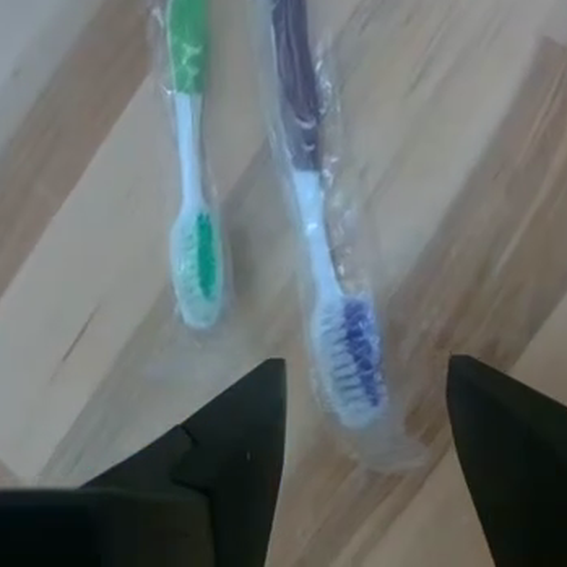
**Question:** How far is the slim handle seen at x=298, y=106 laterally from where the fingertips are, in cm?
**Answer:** left: 1.7 cm

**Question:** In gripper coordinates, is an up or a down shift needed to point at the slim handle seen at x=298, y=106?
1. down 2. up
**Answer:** 2

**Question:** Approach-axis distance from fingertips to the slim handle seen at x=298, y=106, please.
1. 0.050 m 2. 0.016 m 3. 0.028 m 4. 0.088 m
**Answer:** 1

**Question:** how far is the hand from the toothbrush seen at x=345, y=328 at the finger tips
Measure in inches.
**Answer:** 0.6 in

